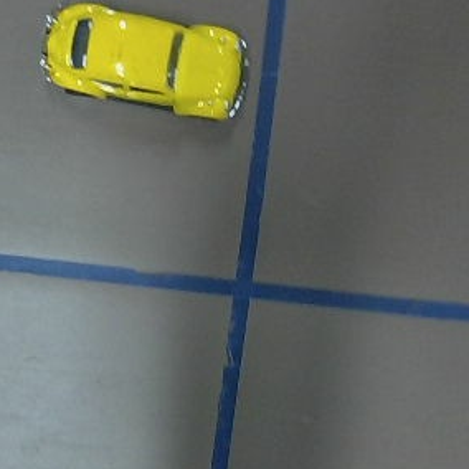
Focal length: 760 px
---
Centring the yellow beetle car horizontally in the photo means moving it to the right.
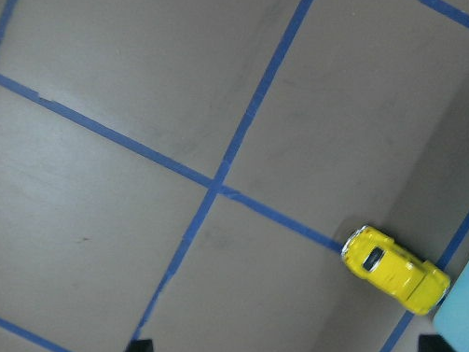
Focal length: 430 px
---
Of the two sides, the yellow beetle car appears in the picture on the right.
